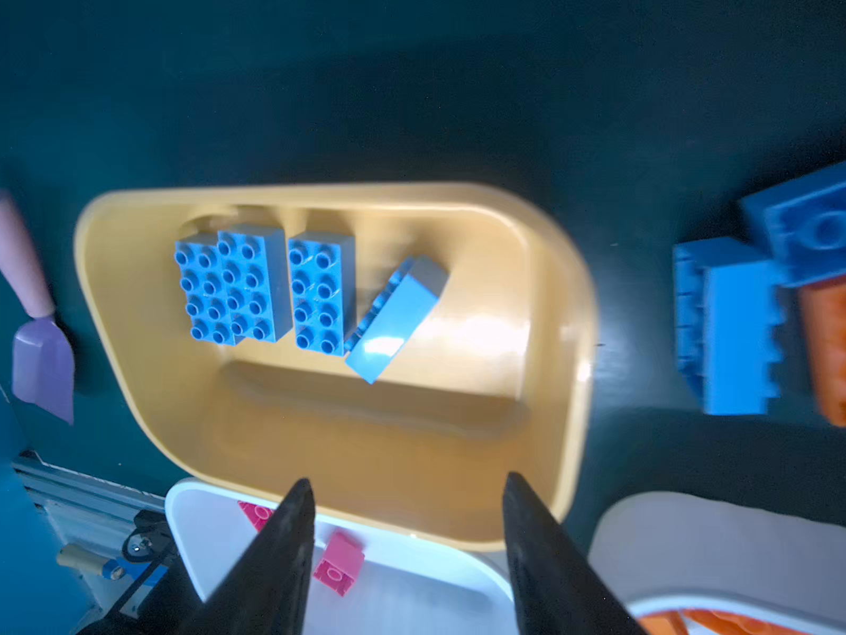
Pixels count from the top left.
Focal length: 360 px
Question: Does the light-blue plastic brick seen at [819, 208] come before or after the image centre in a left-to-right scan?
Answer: after

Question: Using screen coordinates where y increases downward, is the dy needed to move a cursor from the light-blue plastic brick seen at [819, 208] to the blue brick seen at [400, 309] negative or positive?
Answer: positive

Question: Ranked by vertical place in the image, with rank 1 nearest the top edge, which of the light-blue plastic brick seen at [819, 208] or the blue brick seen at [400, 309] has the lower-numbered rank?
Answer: the light-blue plastic brick

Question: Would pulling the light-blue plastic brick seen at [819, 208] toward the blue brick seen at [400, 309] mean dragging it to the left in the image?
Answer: yes

